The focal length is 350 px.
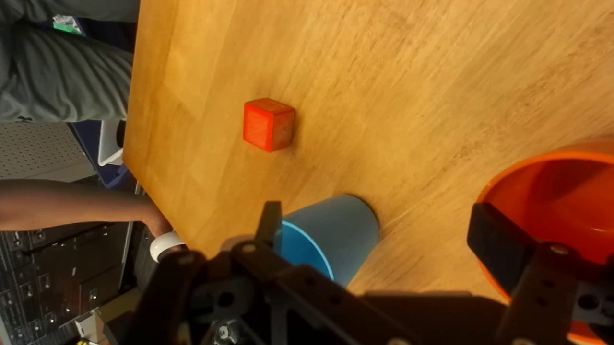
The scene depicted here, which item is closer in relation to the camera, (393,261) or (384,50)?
(384,50)

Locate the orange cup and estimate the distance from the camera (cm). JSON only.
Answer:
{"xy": [571, 196], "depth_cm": 20.2}

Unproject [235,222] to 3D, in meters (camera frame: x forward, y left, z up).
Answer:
(0.431, 0.089, -0.059)

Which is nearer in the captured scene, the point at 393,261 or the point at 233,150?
the point at 393,261

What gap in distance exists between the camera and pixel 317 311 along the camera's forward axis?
8.1 cm

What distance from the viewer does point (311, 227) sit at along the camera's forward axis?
238 millimetres

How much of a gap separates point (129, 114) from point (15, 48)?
0.871ft

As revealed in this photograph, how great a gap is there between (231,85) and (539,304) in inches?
12.87

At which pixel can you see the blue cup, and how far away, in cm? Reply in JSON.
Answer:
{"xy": [343, 230], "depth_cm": 25.5}

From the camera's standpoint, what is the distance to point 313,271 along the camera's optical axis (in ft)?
0.316

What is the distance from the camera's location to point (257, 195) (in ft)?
1.269

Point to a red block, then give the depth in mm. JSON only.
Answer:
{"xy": [268, 125], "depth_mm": 300}

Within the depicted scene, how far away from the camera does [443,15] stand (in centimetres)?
21.4

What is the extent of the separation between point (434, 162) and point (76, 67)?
0.686 m

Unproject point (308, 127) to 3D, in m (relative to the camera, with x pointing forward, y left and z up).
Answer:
(0.309, 0.000, 0.042)

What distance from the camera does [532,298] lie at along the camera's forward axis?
0.086m

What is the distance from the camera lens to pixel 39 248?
1827mm

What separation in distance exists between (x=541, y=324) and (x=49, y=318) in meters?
3.017

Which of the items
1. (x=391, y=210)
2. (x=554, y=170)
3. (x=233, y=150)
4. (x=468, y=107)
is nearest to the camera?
(x=554, y=170)

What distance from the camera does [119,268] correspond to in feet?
8.451
